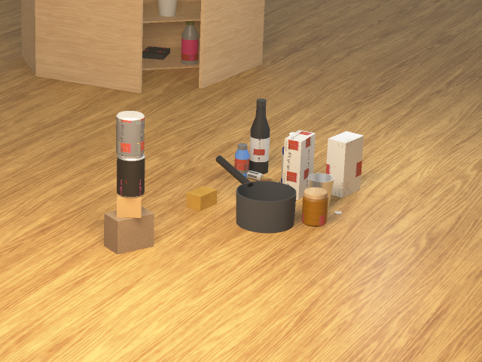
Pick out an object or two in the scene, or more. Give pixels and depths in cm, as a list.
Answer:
- box (129,207): 402.7 cm

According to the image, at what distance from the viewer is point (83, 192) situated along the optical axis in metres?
4.482

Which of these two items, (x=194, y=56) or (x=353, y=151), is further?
(x=194, y=56)

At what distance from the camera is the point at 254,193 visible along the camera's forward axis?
171.55 inches

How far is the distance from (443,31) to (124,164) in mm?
2865

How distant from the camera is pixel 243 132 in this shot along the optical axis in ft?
16.689

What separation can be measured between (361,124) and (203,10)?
0.729 meters

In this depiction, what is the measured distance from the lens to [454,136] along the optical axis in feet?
16.817

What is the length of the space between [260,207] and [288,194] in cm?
15.4

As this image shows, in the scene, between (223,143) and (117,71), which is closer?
(223,143)

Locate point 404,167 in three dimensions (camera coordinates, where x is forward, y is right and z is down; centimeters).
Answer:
(480.4, 51.8, -4.2)

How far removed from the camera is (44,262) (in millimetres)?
3974

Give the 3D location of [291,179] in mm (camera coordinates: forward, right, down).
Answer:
(4479, 148, -3)

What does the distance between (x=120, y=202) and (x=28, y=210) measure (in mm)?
423

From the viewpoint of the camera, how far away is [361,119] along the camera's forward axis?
5.273 m

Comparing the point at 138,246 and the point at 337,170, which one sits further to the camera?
the point at 337,170

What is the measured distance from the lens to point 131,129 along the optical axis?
12.961 ft

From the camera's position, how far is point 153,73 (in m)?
5.728
